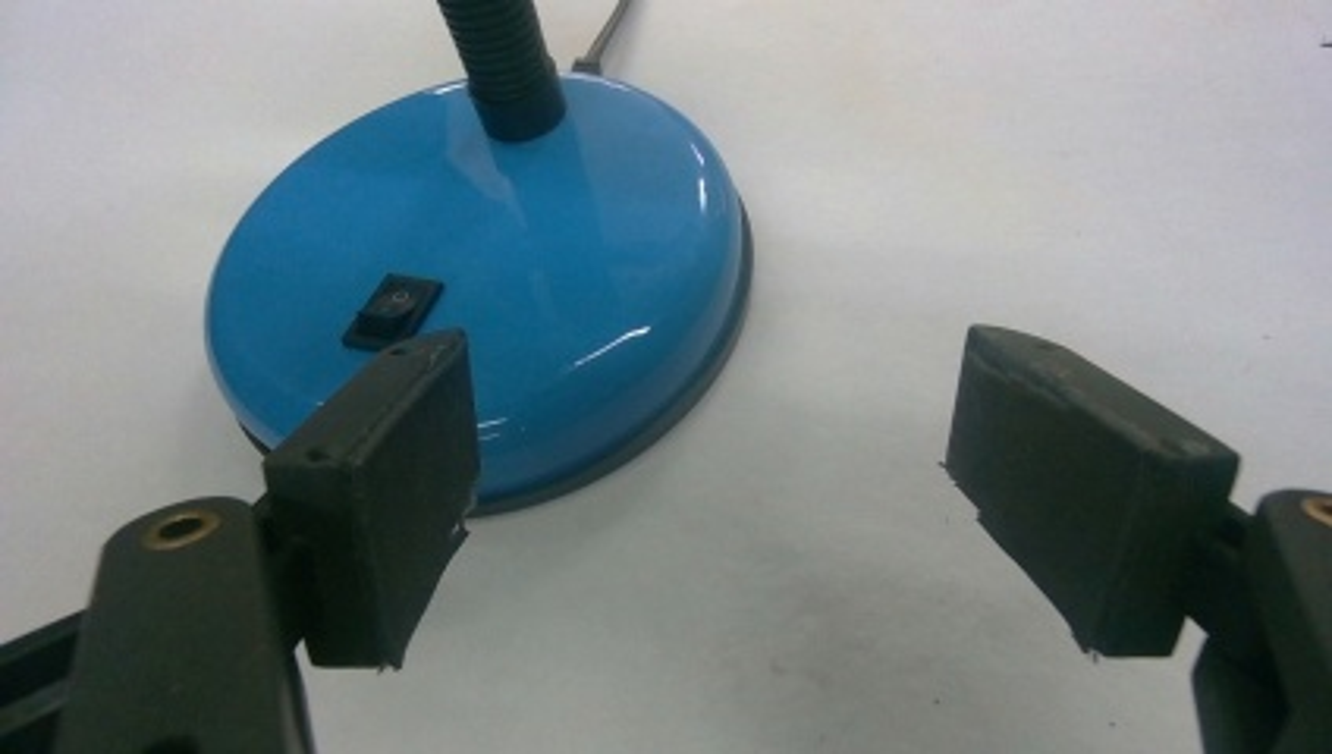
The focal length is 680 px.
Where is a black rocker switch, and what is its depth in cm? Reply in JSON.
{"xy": [391, 318], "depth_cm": 14.7}
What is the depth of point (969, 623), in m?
0.12
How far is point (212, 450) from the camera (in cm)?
16.3
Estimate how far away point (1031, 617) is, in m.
0.12
